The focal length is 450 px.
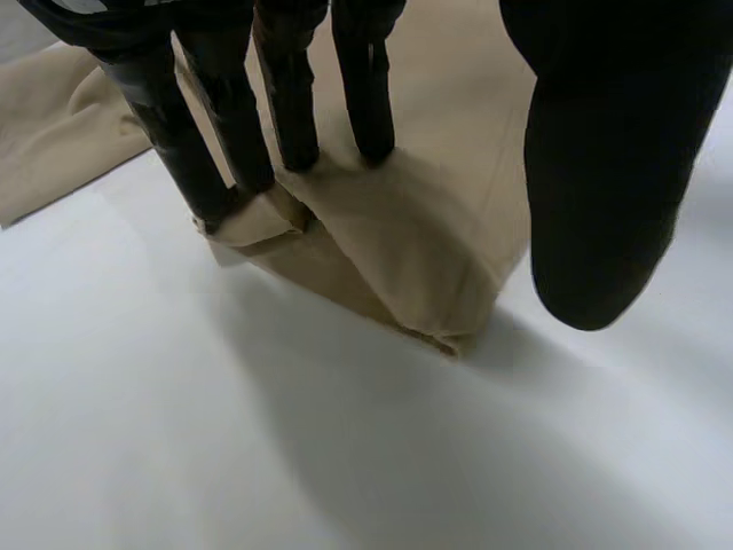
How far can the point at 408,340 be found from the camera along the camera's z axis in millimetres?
172
